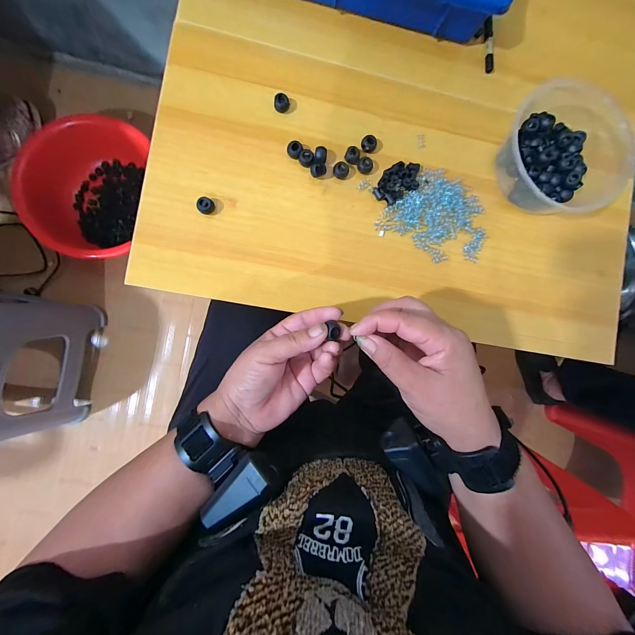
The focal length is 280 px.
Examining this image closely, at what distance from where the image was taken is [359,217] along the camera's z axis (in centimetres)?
33.1

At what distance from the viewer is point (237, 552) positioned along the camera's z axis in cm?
18.4

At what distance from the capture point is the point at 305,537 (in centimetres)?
20.8

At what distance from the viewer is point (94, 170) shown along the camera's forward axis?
2.551 ft

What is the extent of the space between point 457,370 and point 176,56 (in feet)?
1.40

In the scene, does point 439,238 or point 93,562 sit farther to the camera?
point 439,238

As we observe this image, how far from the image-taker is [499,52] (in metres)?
0.35

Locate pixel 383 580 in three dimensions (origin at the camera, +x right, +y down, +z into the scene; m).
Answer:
(0.046, 0.182, 0.196)

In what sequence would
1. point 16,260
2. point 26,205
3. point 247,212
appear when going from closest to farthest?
point 247,212, point 26,205, point 16,260

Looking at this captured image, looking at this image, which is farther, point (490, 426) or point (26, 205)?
point (26, 205)

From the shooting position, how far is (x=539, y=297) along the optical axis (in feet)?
1.16

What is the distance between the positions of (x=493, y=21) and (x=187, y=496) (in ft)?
1.99

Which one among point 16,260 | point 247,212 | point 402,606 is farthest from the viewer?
point 16,260

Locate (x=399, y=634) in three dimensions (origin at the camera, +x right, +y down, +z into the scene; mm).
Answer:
(43, 169, 150)

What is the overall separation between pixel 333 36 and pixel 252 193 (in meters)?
0.21

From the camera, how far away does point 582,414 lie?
756mm

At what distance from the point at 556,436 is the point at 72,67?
1764 mm

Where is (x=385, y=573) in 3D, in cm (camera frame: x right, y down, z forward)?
(4.8, 18.1, 20.0)

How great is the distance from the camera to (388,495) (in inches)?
9.14

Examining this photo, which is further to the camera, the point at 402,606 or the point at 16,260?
the point at 16,260

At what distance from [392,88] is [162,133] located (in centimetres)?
26.4

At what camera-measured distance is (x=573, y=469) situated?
1044 mm

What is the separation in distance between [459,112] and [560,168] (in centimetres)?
13.7
